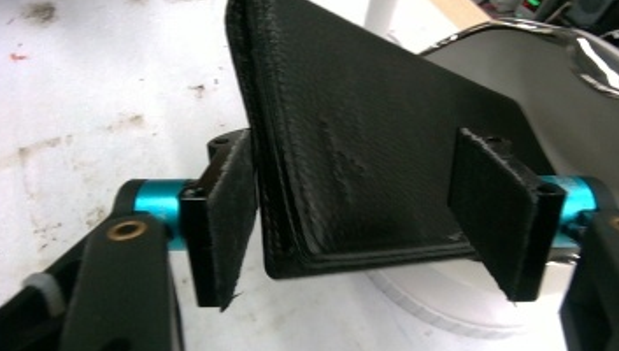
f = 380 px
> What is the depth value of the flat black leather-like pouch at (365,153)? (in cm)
12.8 centimeters.
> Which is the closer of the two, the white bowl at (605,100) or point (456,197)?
Point (456,197).
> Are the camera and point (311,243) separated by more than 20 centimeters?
No.
